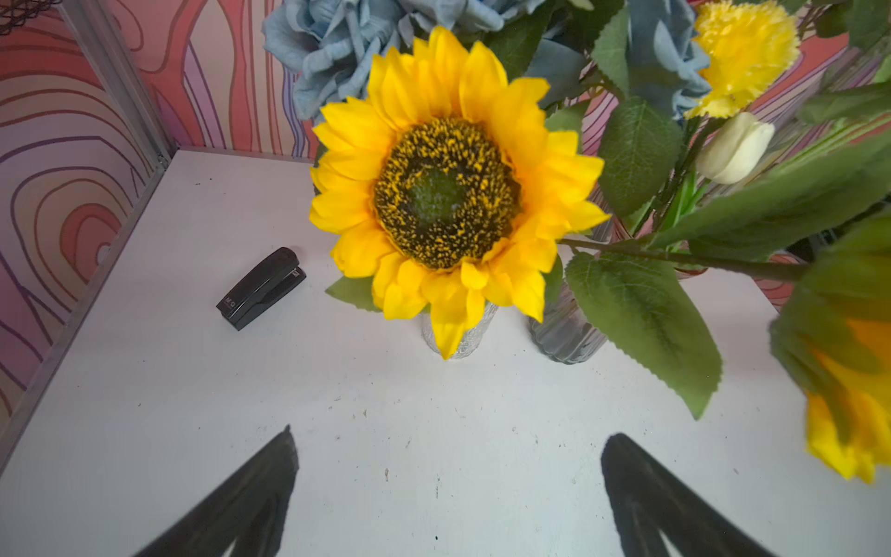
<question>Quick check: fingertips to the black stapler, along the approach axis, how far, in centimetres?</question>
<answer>around 27.7 cm</answer>
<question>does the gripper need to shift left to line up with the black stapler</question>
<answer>yes</answer>
